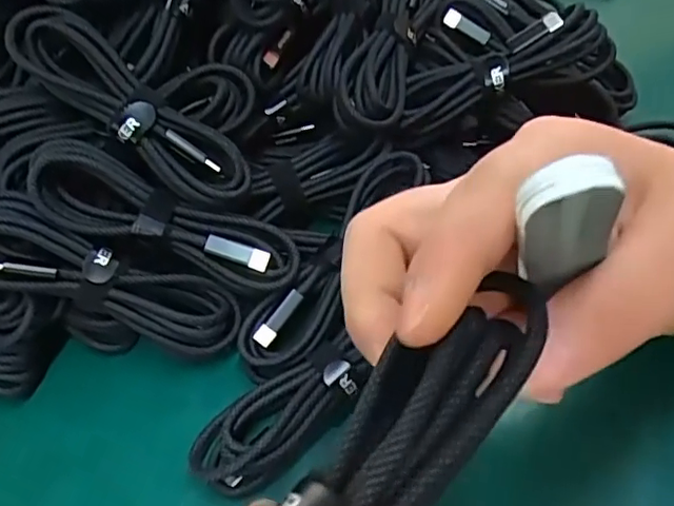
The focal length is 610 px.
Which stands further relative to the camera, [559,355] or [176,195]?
[176,195]

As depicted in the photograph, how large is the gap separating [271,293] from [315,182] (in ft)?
0.211

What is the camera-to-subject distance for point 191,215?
25.8 centimetres

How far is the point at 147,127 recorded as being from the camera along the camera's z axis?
25.1cm

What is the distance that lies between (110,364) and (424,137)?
18.2 centimetres

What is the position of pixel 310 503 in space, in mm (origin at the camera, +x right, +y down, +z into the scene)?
(-5, 44, 108)

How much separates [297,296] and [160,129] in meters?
0.089

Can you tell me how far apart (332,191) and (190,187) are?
6.9cm

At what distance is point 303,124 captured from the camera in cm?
32.2

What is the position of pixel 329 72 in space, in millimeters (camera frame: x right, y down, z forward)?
(-4, -86, 293)

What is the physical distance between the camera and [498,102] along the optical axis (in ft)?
0.965

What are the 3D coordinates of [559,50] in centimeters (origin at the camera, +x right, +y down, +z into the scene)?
(10.2, -9.3, 28.1)

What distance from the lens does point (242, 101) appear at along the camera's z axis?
0.276 m

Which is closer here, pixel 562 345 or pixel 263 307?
pixel 562 345

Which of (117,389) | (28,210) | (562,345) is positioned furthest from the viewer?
(117,389)

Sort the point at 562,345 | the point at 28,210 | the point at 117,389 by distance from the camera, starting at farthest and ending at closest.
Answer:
1. the point at 117,389
2. the point at 28,210
3. the point at 562,345

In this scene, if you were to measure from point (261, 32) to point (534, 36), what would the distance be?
5.03 inches

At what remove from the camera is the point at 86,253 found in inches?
9.72

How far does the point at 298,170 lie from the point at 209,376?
0.105 m

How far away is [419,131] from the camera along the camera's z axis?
0.987 feet

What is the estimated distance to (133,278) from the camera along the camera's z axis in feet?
0.824

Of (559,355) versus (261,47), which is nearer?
(559,355)

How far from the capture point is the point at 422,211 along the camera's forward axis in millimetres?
160
